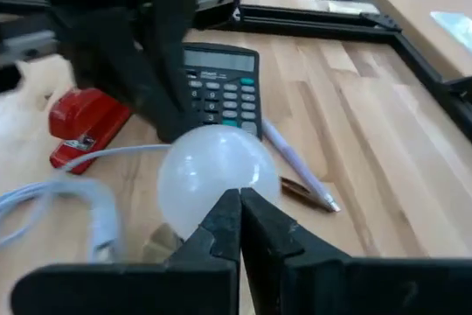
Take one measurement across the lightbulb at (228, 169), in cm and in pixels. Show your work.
Physical size ≈ 5.7 cm
Opposite edges: (157, 196), (269, 154)
Size in pixels = sqrt((269 - 157)^2 + (196 - 154)^2) = 120 px
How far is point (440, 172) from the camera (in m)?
0.333
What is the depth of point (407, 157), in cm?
34.2
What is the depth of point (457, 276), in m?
0.034
